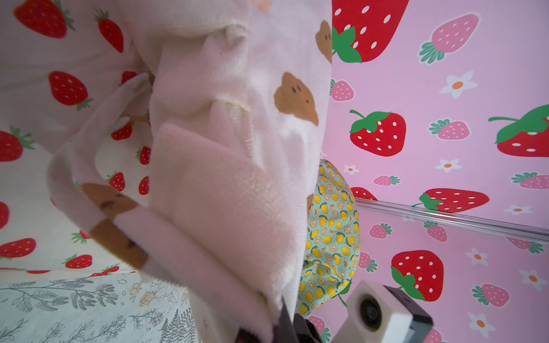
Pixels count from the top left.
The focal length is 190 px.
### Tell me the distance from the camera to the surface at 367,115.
Roughly 60.0 centimeters from the viewpoint.

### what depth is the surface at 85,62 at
11.9 centimeters or so.

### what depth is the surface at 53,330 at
It's roughly 18.0 centimeters from the lens.

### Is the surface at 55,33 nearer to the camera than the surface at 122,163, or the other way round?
The surface at 55,33 is in front.

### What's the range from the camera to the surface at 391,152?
Depth: 66.8 centimeters.

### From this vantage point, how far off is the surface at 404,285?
About 72.3 centimeters from the camera.

